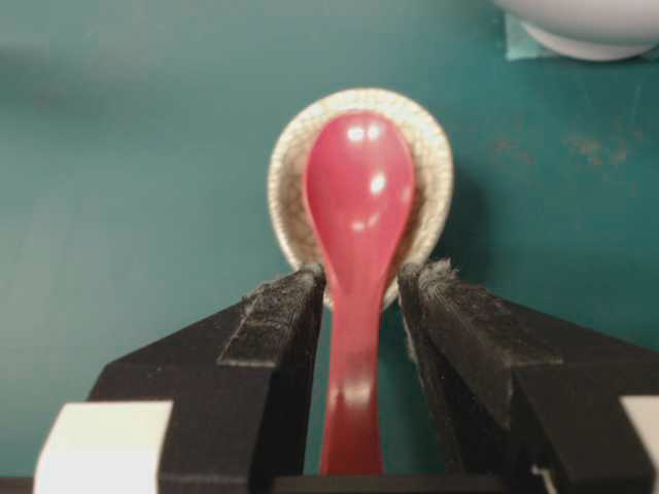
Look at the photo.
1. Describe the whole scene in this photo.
Two dark gripper fingers reach in from the bottom of the view, on either side of a pinkish-red spoon. The spoon's rounded end lies over a small cream dish with a crackle pattern, on a dark teal surface. Part of a pale, rounded object shows in the top right corner.
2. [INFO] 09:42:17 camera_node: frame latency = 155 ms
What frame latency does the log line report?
The log line reports a frame latency of 155 ms.
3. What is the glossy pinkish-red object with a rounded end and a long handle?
It is a spoon.
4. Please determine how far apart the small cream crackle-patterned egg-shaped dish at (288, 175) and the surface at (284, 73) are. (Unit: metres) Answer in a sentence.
The surface at (284, 73) lies at a distance from the small cream crackle-patterned egg-shaped dish at (288, 175) of about 0.077 m.
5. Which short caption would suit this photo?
A robot gripper lines up with a red spoon resting on a small crackle-patterned dish.
